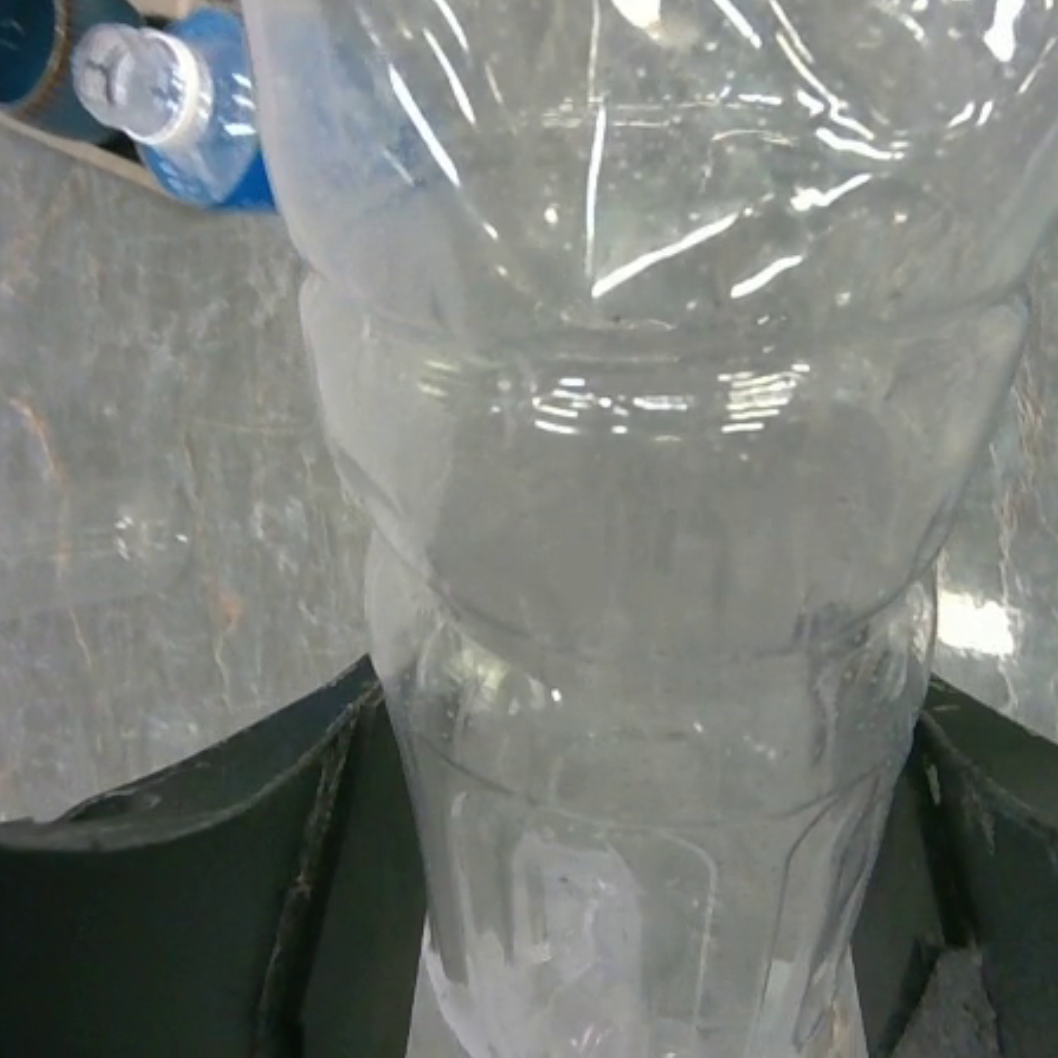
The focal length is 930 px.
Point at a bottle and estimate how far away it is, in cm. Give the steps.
Pixel: (173, 88)
Opposite edges: (153, 29), (184, 199)
Size in pixels = sqrt((184 - 153)^2 + (199 - 29)^2) = 173 px
True size ≈ 4.8 cm
Depth = focal length * true size / size in pixels = 930 * 4.8 / 173 = 25.8 cm
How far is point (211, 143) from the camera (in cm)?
27.3
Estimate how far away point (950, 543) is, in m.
0.371
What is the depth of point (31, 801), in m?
0.614
